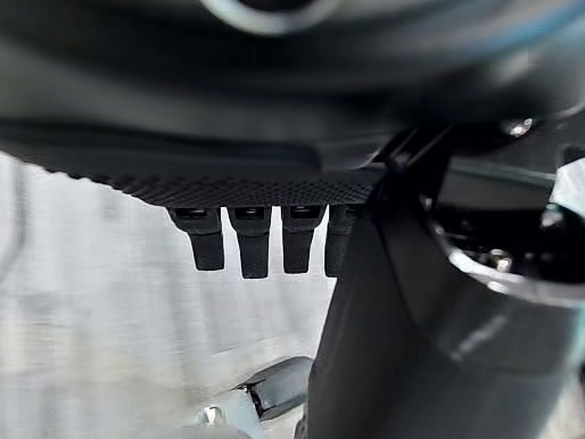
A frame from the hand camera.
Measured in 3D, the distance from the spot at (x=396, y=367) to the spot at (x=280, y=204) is 1.8 inches.
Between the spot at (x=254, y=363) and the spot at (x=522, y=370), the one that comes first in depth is the spot at (x=522, y=370).
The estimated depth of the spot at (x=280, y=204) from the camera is 3.3 inches.
